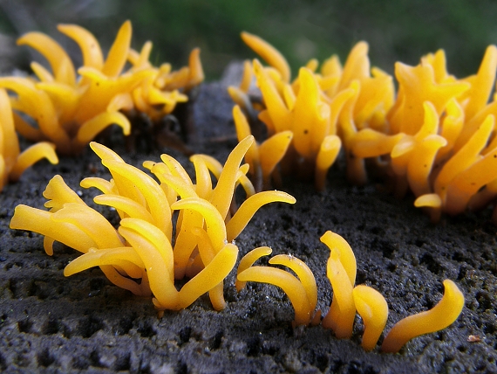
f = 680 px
(1) Guess how far the small yellow mushroom @ (340, 285) is from the lens.
(a) 1.9 in
(b) 3.2 in
Solution: (a) 1.9 in
(2) Roughly how far is the small yellow mushroom @ (340, 285) from the yellow coral fungus @ (154, 225) in the actual scene?
Solution: 0.6 in.
(3) What depth would a depth sensor at the camera report for the yellow coral fungus @ (154, 225)?
(a) 3.3 in
(b) 2.0 in
Solution: (b) 2.0 in
(4) Is the spot at pixel (280, 300) more distant from the camera than 3 in?
(a) No
(b) Yes
Solution: (a) No
(5) What's the depth of the spot at pixel (228, 186) in this frame?
(a) 2.1 in
(b) 4.5 in
Solution: (a) 2.1 in
(6) How far from the spot at pixel (237, 288) is the spot at pixel (57, 291)?
(a) 1.0 in
(b) 0.6 in
Solution: (b) 0.6 in
